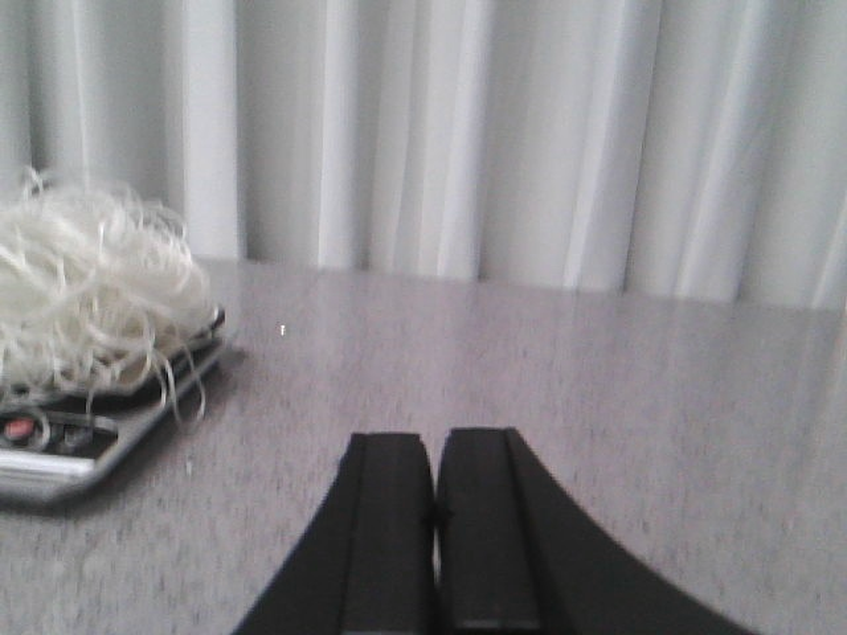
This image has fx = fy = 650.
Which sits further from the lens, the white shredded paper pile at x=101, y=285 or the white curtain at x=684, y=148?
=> white curtain
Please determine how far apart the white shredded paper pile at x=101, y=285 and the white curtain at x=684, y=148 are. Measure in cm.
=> 57.3
